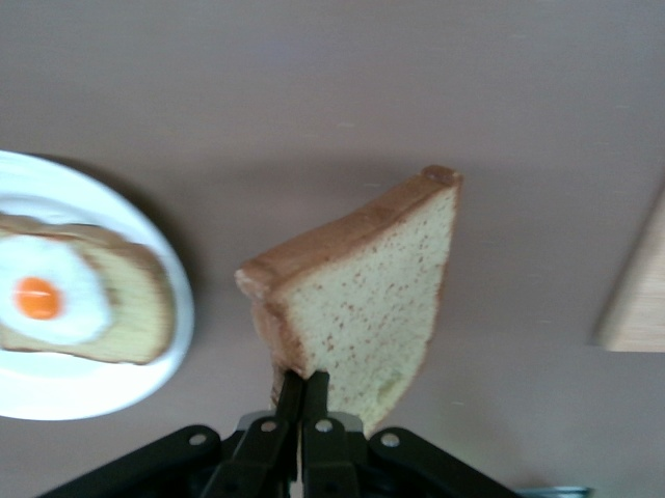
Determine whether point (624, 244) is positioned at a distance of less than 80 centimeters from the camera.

Yep

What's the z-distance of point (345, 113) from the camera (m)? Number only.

0.291

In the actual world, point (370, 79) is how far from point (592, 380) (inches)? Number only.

15.9

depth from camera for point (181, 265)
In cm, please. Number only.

32.5

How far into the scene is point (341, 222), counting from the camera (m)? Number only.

0.166

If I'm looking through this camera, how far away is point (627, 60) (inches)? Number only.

11.8

